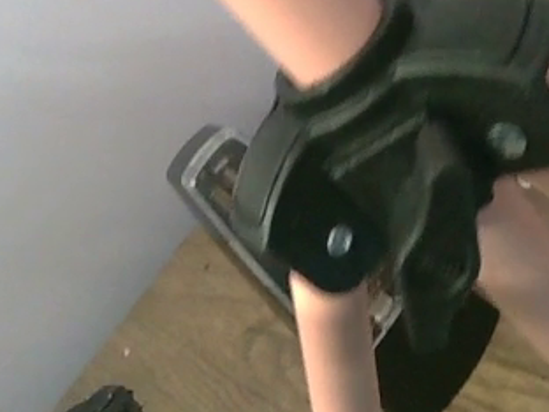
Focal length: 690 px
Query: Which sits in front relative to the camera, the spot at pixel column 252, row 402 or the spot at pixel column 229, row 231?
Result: spot at pixel column 229, row 231
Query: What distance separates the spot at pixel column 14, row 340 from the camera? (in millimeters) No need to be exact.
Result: 758
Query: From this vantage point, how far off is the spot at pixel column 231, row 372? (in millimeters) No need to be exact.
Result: 559
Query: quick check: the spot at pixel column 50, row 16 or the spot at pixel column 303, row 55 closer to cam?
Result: spot at pixel column 303, row 55
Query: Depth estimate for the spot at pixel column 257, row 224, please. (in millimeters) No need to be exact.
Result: 108
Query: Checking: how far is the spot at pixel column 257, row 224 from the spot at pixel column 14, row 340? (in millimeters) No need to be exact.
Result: 717
